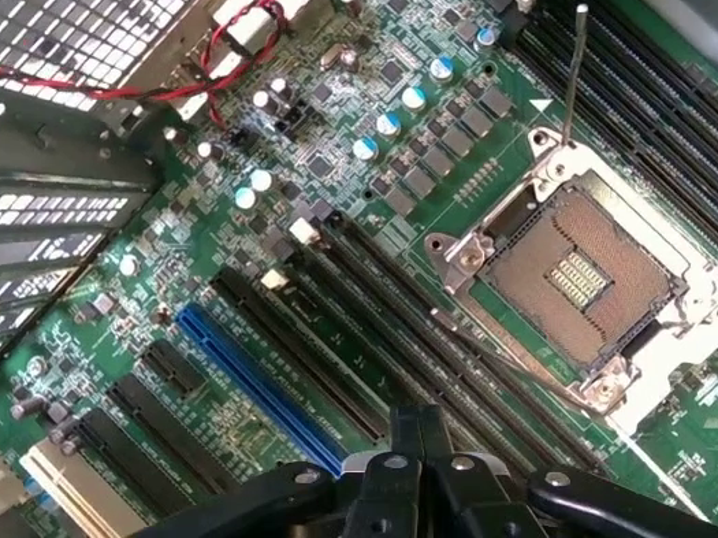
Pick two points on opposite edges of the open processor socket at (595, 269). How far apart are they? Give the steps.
Real size ≈ 6.3 cm
Opposite edges: (540, 330), (653, 207)
Size in pixels = sqrt((653 - 540)^2 + (330 - 207)^2) = 167 px
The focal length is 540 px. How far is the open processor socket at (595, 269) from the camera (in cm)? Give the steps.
Depth = focal length * real size / size in pixels = 540 * 6.3 / 167 = 20.4 cm
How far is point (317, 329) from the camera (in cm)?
20.9
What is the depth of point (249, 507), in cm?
8.8
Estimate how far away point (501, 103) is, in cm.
20.0
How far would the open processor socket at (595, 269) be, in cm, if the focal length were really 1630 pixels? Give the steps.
Depth = focal length * real size / size in pixels = 1630 * 6.3 / 167 = 61.5 cm
